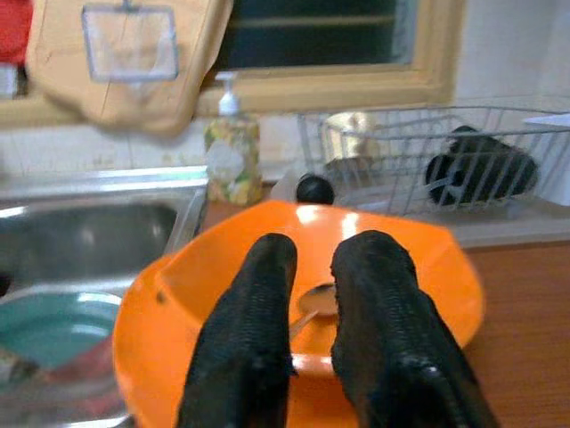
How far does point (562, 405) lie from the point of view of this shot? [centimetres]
20.3 centimetres
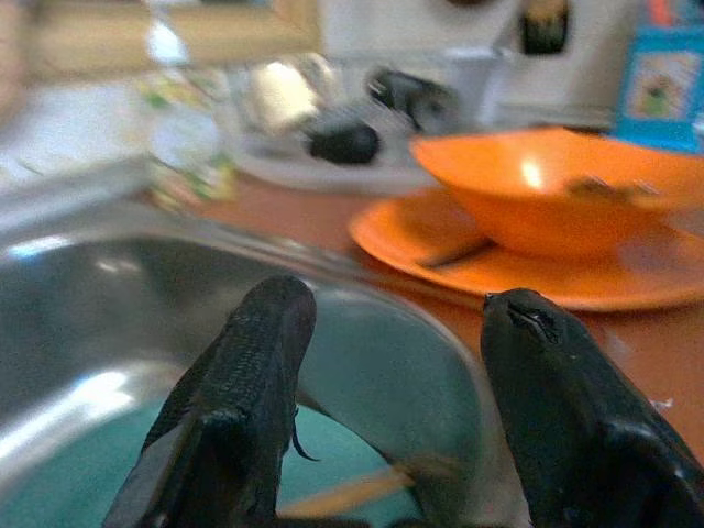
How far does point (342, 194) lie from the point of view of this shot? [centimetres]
46.1 centimetres
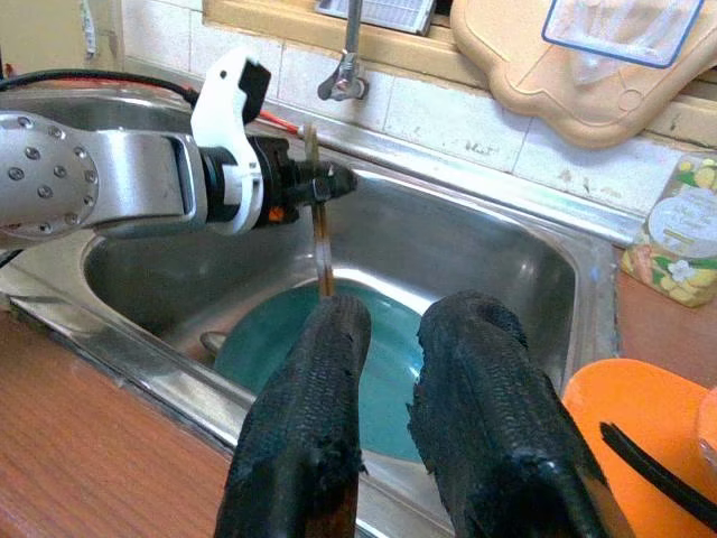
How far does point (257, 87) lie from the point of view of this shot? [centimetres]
30.8 centimetres
